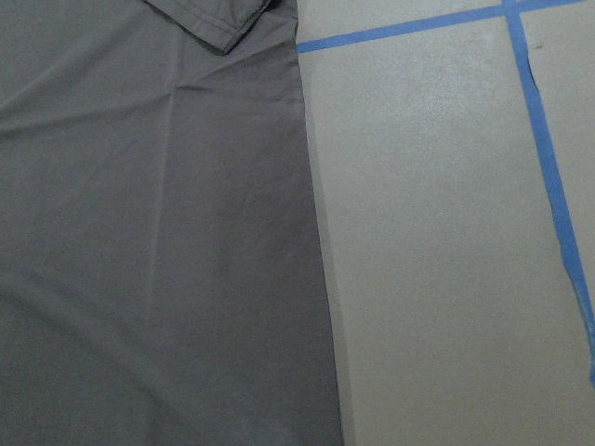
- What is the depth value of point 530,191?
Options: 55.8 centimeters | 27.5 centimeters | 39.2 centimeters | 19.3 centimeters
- 27.5 centimeters
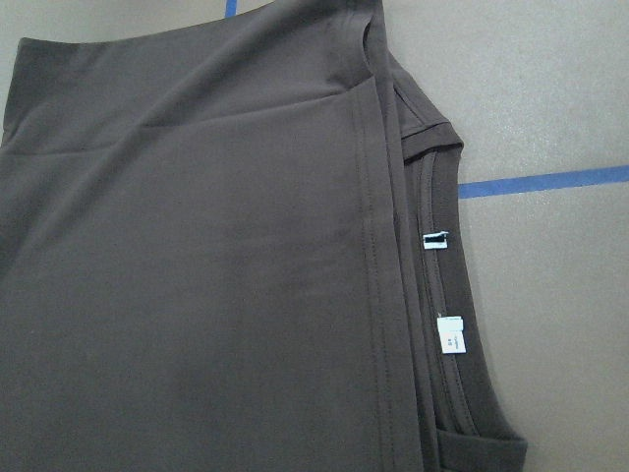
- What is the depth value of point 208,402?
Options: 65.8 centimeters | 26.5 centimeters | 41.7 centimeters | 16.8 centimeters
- 26.5 centimeters
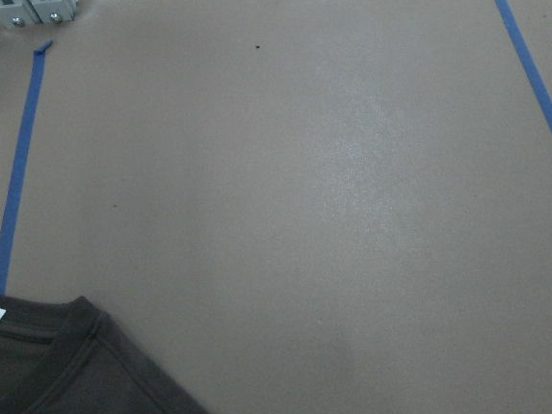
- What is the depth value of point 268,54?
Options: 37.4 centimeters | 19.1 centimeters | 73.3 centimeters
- 37.4 centimeters
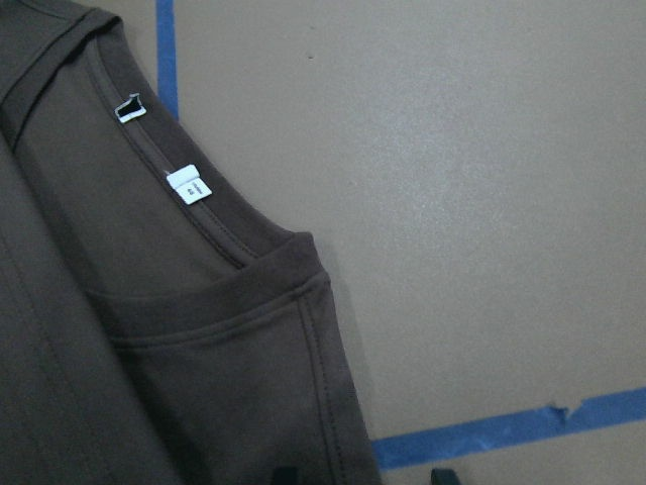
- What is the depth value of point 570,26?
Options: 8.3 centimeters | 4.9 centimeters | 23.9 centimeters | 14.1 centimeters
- 23.9 centimeters
